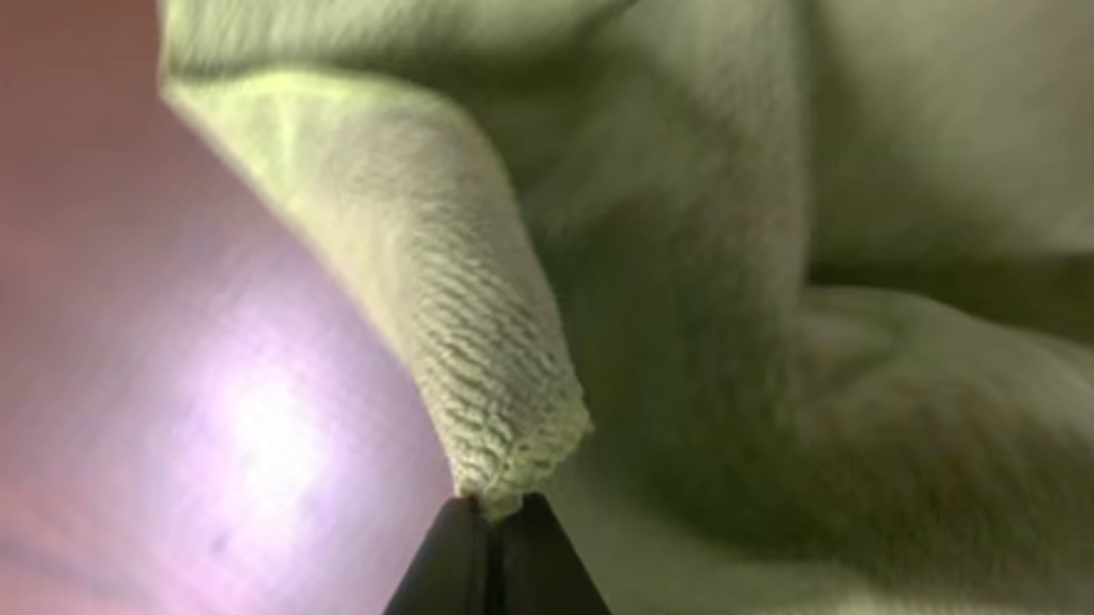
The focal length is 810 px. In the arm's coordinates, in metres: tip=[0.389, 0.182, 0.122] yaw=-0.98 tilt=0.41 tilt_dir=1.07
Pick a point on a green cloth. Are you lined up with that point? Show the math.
Green cloth: pixel (721, 103)
Going straight down, the gripper lands at: (575, 363)
Error right in the image ~ 0.035 m
Error up in the image ~ 0.067 m
Image right, in the arm's axes = (cos(yaw), sin(yaw)) = (cos(-0.98), sin(-0.98)) = (0.557, -0.830)
Image up, in the arm's axes = (-sin(yaw), cos(yaw)) = (0.830, 0.557)
Move = error right * image right + error up * image up = 0.035 * (0.557, -0.830) + 0.067 * (0.830, 0.557) = (0.075, 0.008) m
New position = tip + move = (0.389, 0.182) + (0.075, 0.008) = (0.464, 0.190) m
Distance to move = sqrt(0.075**2 + 0.008**2) = 0.075 m
Lined up (within 0.02 m)? 0.075 >= 0.02, so no
